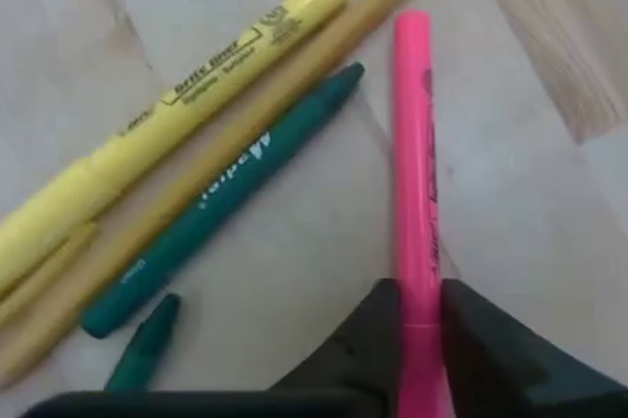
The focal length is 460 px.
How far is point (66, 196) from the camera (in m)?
0.10
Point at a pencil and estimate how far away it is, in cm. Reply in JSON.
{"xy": [246, 132], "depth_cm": 10.3}
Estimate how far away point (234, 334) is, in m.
0.10
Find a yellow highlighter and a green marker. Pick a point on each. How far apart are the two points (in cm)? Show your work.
Yellow highlighter: pixel (134, 147), depth ≈ 9.8 cm
Green marker: pixel (227, 195), depth ≈ 10.0 cm
Offset in the image plane ≈ 2.2 cm
Depth offset = 10.0 - 9.8 = 0.2 cm
Total distance = √(offset in the image plane² + depth offset²) = √(2.2² + 0.2²) = 2.2 cm
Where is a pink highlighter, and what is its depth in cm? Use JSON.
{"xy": [411, 147], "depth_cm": 10.3}
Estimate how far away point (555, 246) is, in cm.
10.9
